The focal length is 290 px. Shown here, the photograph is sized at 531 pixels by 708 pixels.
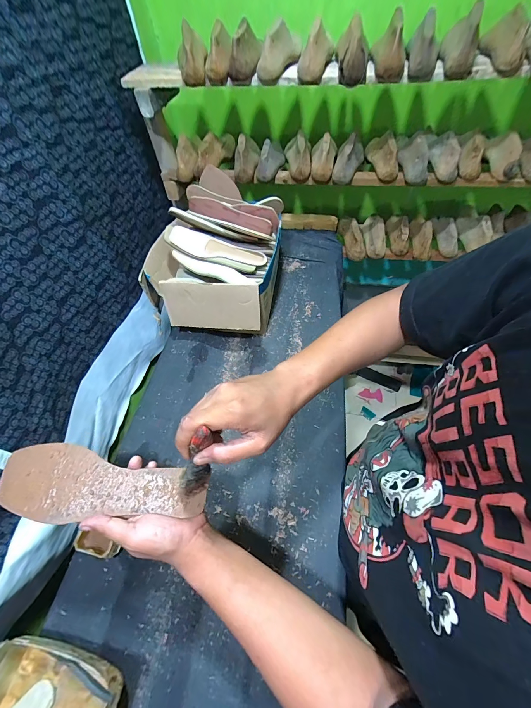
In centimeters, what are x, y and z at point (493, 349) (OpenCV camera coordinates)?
(18.2, -0.3, 22.9)

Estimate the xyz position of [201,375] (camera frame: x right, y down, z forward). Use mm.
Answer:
(-160, 53, 716)

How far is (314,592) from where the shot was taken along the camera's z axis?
0.457m

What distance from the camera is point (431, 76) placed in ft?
2.065

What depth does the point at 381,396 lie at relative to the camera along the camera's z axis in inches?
60.63

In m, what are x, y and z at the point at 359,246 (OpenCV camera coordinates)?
(0.291, -0.336, 0.893)

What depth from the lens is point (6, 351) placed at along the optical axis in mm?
540

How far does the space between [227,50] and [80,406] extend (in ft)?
3.042

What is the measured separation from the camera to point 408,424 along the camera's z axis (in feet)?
1.105

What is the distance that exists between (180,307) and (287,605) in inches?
22.58

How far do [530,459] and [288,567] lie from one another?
0.441 meters

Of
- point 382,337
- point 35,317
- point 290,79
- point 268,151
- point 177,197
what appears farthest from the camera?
point 177,197

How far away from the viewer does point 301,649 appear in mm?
287

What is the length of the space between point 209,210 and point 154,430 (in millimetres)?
578

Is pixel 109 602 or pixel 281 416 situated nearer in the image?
pixel 281 416

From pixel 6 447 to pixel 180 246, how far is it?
1.774 ft

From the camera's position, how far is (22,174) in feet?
1.763

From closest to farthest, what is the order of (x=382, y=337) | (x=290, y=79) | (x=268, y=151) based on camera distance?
(x=382, y=337), (x=290, y=79), (x=268, y=151)

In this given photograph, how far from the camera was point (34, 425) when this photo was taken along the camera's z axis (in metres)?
0.580

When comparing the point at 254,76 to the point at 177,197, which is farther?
the point at 177,197

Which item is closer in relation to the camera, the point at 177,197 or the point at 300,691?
the point at 300,691

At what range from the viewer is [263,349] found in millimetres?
733

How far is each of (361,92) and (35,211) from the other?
883mm
